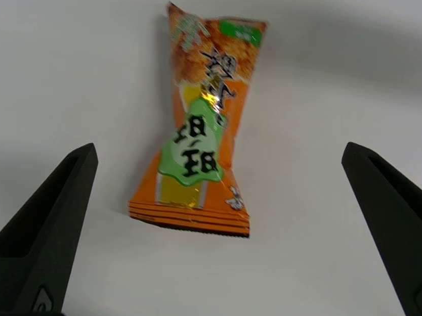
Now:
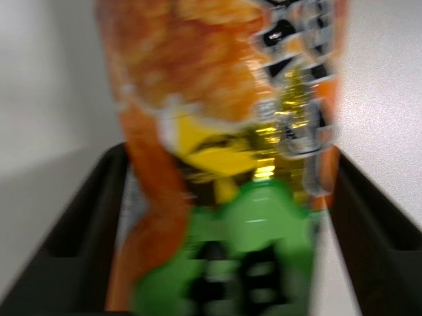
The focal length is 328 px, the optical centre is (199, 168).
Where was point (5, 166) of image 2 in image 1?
[138, 119]
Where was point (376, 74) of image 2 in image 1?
[292, 96]
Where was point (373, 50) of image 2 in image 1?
[291, 87]
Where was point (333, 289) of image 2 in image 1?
[270, 197]
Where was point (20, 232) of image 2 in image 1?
[137, 145]
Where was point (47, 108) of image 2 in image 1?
[158, 99]
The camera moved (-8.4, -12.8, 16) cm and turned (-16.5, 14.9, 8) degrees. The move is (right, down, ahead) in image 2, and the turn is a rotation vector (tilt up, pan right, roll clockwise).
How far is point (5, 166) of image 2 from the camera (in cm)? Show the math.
In image 1: (138, 119)
Lens distortion: small
Corrected for the turn = (138, 119) rotated by (16.5, -14.9, -8) degrees = (17, 22)
Disparity in y = 22 - 166 = -144 px
Pixels from centre = 22 - 168 = -146 px
Depth = (focal length * move down - pixels from centre * move ahead) / disparity = (328 * (-12.8) - (-146) * 16) / (-144) = (-4198.4 - (-2336)) / (-144) = -1862.4 / (-144) = 12.9 cm
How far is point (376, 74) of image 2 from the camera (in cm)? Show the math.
In image 1: (292, 96)
Lens distortion: small
Corrected for the turn = (292, 96) rotated by (16.5, -14.9, -8) degrees = (191, -16)
Disparity in x = 191 - 376 = -185 px
Pixels from centre = 191 - 199 = -8 px
Depth = (focal length * move right - pixels from centre * move ahead) / disparity = (328 * (-8.4) - (-8) * 16) / (-185) = (-2755.2 - (-128)) / (-185) = -2627.2 / (-185) = 14.2 cm
